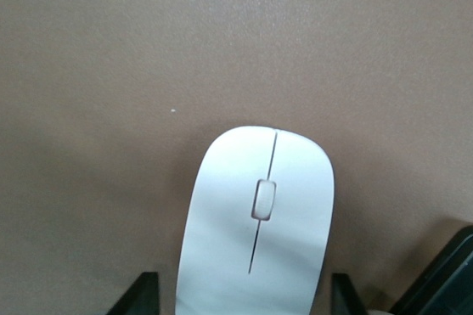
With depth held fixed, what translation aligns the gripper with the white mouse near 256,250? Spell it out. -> One centimetre to the right and three centimetres up.
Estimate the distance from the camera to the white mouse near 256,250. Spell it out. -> Fourteen centimetres.
